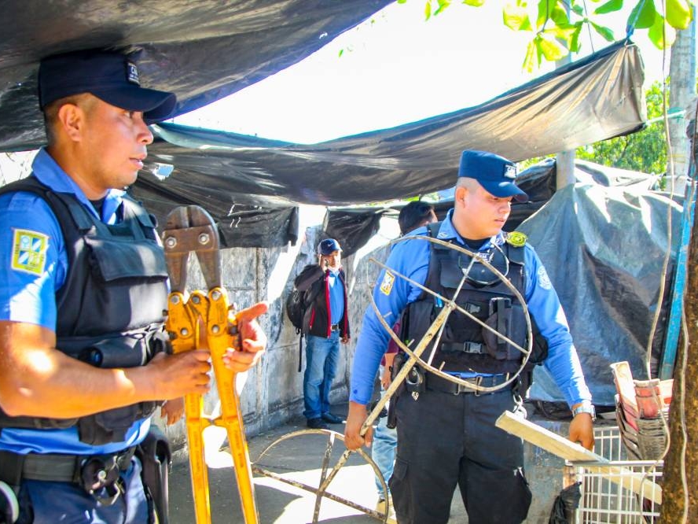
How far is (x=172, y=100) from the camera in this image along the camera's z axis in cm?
226

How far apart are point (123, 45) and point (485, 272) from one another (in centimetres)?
174

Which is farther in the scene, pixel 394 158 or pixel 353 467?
pixel 353 467

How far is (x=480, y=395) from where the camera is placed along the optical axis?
2.87 meters

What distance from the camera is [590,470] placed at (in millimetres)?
2214

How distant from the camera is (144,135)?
6.67ft

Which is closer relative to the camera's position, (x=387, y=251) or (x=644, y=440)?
(x=644, y=440)

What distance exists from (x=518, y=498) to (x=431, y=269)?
106 cm

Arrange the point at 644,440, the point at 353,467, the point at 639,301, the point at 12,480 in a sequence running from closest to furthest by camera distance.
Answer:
the point at 12,480 → the point at 644,440 → the point at 639,301 → the point at 353,467

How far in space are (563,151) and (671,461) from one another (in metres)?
3.72

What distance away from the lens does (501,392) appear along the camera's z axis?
292 centimetres

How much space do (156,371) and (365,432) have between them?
1.48 meters

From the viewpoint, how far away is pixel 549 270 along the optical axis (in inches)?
206

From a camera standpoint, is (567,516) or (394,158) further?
(394,158)

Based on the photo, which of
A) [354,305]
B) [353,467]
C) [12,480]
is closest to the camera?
[12,480]

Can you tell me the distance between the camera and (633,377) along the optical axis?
4.89 meters

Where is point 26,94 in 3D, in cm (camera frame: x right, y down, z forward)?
(-121, -63, 250)

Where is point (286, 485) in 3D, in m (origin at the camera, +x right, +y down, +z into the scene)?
(-0.56, 2.01, 5.93)

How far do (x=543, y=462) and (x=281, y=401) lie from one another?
4437mm

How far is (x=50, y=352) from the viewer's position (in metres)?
1.60

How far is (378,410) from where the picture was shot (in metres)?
2.80

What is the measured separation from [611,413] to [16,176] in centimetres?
457

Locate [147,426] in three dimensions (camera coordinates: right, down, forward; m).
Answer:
(-0.64, 0.52, 2.10)
